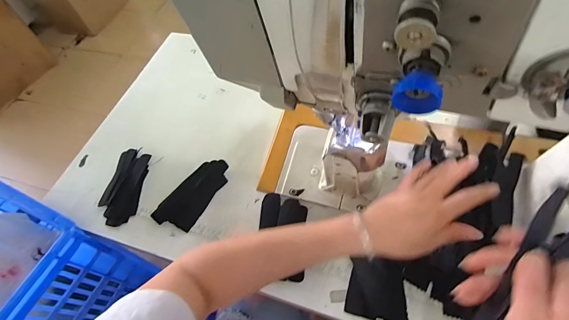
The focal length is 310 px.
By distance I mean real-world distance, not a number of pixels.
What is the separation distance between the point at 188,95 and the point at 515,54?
613 mm

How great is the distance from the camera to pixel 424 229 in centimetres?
35.2

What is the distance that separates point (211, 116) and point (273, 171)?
195 mm

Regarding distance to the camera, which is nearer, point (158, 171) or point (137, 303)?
point (137, 303)

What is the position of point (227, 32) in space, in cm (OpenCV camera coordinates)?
(-4.0, -9.0, 22.1)

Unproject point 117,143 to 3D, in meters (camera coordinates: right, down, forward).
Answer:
(-0.329, -0.032, 0.614)

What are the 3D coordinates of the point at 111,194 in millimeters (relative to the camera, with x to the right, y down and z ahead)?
(-309, 61, 558)

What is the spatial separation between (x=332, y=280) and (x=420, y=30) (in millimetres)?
390

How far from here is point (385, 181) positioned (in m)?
0.49

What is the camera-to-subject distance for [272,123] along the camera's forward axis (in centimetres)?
62.2

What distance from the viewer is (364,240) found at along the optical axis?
1.169 feet

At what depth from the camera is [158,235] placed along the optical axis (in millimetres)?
518

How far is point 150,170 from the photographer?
0.58 metres

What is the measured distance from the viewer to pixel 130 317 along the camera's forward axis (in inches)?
10.88

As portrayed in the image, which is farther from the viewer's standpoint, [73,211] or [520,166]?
[73,211]

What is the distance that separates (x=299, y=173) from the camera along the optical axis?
529 millimetres

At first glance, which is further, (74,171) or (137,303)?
(74,171)

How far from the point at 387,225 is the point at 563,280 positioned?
15.2cm

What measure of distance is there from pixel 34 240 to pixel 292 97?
764 millimetres

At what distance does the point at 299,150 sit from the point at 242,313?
31.2 cm

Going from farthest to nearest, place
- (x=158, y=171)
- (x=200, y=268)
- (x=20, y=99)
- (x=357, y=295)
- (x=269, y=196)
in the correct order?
(x=20, y=99) > (x=158, y=171) > (x=269, y=196) > (x=357, y=295) > (x=200, y=268)

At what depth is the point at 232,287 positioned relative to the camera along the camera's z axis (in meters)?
0.36

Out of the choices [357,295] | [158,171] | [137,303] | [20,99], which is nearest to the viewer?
[137,303]
